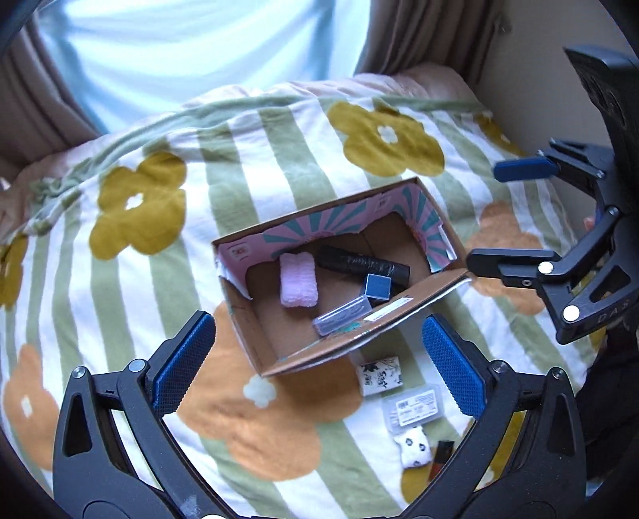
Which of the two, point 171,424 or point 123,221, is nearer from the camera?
point 171,424

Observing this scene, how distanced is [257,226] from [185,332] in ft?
0.728

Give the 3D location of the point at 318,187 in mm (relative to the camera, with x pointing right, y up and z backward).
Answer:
(-1, 103, -419)

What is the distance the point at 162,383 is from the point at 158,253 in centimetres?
35.9

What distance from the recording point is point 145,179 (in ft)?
1.346

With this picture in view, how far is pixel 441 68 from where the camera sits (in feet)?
2.113

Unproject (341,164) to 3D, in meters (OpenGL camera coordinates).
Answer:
(0.042, 0.158, -0.454)

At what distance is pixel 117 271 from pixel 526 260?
19.89 inches

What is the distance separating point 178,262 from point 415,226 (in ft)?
1.306

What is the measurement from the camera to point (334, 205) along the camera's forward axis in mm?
327

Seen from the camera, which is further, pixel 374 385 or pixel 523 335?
pixel 523 335

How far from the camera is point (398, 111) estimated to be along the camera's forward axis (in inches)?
21.73

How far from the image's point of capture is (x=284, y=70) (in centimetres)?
74.4

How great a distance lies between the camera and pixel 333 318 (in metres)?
0.314

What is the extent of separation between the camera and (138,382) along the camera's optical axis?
57mm

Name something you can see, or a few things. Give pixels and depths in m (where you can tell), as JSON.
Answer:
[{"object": "black roll", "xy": [364, 264], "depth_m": 0.375}, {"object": "cardboard box", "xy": [256, 327]}, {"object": "floral packet", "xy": [380, 377], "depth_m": 0.307}, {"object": "spotted pouch", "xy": [413, 451]}, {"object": "small blue cube", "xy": [378, 286], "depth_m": 0.351}, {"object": "bed blanket", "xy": [280, 152], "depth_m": 0.475}]

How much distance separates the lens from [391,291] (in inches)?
14.39

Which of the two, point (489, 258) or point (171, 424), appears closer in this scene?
point (489, 258)
